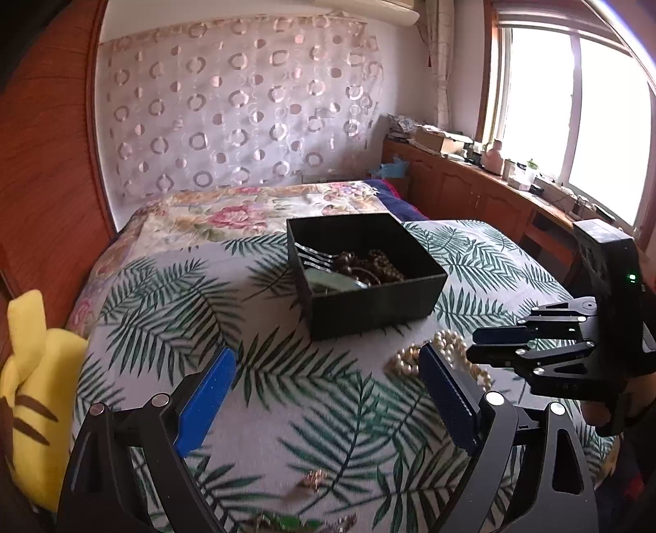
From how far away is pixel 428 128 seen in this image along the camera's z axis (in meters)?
1.542

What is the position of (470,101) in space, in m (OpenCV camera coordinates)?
(1.163, -1.449, 1.416)

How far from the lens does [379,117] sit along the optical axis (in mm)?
1881

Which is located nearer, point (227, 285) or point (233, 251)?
point (227, 285)

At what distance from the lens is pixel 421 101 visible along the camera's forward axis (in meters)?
1.812

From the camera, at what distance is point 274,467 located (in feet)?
0.426

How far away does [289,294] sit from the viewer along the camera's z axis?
0.262 metres

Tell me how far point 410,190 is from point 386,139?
58.9 cm

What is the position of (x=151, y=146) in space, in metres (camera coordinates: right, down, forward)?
(-1.368, -1.035, 1.400)

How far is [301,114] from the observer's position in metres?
1.698

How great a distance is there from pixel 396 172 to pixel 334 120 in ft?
2.242

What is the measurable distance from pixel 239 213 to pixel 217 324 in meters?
0.971

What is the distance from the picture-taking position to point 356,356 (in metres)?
0.207

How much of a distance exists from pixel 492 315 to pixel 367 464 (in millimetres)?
217

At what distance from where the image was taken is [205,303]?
24.3 centimetres

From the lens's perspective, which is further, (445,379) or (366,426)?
(366,426)

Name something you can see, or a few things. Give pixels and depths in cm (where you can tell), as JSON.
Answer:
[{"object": "black open box", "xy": [369, 312], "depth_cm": 21.0}, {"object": "green bangle", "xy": [332, 281]}, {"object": "pearls", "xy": [443, 349]}, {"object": "yellow plush toy", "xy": [37, 369]}]

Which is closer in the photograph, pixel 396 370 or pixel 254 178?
pixel 396 370
